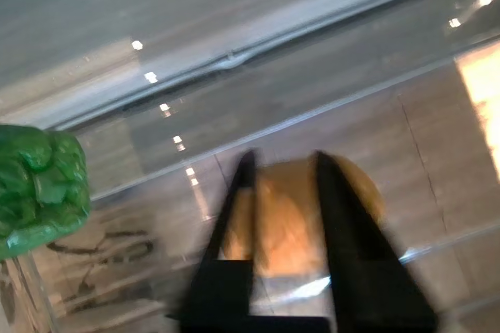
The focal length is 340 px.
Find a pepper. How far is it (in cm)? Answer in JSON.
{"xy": [4, 189], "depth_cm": 16.4}
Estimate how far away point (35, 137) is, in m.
0.177
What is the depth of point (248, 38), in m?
0.244
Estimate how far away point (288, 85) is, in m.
0.279
